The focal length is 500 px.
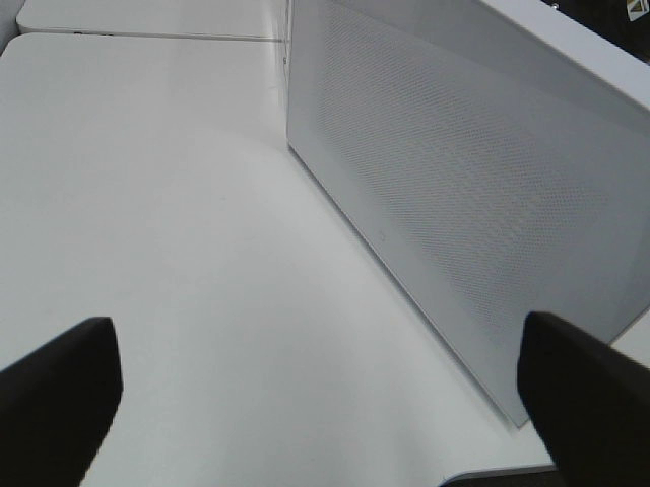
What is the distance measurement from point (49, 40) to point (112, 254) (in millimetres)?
393

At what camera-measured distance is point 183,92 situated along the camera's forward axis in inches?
24.05

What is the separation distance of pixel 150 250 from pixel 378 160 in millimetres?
218

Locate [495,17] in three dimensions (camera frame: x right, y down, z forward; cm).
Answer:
(8.6, -10.2, 25.4)

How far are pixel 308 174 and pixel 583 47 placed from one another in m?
0.329

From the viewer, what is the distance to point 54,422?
0.093 meters

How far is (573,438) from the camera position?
0.101 meters

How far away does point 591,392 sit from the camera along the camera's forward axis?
0.309 ft

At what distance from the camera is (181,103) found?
1.953 feet

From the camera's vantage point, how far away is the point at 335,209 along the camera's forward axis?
49.8cm

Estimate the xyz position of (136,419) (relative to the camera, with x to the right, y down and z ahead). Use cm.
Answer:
(-12.9, 13.8, 35.1)

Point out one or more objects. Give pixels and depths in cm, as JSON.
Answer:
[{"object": "white perforated panel", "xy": [457, 182], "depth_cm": 32.1}]

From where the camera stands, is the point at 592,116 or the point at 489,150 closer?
the point at 592,116

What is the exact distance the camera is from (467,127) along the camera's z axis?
0.297m

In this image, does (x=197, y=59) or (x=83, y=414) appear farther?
(x=197, y=59)

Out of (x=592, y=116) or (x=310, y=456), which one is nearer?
(x=592, y=116)

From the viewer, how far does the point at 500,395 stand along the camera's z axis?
0.367 meters

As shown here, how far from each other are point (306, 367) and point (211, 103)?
0.352 meters
